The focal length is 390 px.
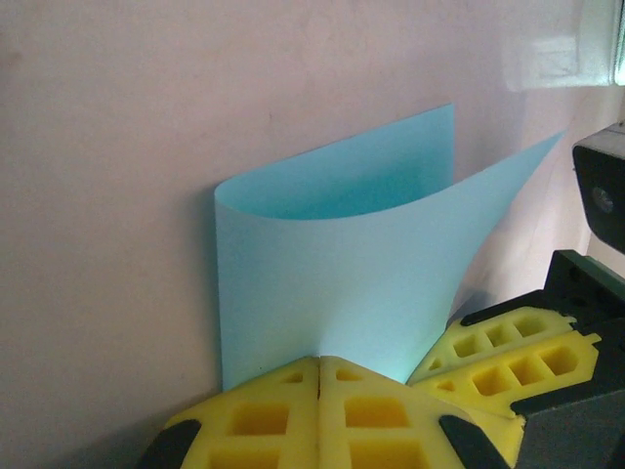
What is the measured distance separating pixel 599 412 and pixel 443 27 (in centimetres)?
12.1

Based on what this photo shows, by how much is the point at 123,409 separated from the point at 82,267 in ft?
0.08

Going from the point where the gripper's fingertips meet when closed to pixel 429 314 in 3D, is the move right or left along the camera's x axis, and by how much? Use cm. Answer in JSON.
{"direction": "right", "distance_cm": 4.0}

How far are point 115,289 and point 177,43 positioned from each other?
0.04m

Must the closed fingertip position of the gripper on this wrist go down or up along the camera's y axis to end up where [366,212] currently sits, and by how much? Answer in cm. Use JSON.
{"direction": "up", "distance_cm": 4.0}

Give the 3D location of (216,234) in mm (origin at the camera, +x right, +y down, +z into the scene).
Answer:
(-17, 0, 67)

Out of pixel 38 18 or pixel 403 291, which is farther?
pixel 403 291

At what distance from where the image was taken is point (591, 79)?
282 millimetres

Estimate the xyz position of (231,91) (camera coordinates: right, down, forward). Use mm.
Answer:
(-13, -23, 63)

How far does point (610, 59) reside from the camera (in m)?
0.32

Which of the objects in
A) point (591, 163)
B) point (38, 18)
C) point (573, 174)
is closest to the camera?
point (38, 18)

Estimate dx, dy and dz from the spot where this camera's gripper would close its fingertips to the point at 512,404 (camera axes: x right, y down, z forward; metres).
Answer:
(0.060, 0.018, 0.024)

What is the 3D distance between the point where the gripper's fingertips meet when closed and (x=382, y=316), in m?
0.03

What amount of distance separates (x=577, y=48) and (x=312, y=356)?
252mm

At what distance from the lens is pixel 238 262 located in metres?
0.07

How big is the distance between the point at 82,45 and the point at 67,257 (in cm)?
2.7

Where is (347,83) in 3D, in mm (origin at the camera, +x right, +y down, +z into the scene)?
(7, -33, 83)

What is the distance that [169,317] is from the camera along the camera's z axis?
64 mm

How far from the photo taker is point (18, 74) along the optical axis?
4.2 centimetres

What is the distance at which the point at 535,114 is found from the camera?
0.20 metres

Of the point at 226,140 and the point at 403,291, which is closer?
the point at 226,140

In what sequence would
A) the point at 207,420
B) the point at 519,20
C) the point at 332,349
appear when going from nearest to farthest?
the point at 207,420 < the point at 332,349 < the point at 519,20

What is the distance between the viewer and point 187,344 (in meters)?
0.07

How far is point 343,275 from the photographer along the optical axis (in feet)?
0.30

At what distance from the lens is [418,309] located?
0.13 m

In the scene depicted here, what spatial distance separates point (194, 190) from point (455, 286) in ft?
0.38
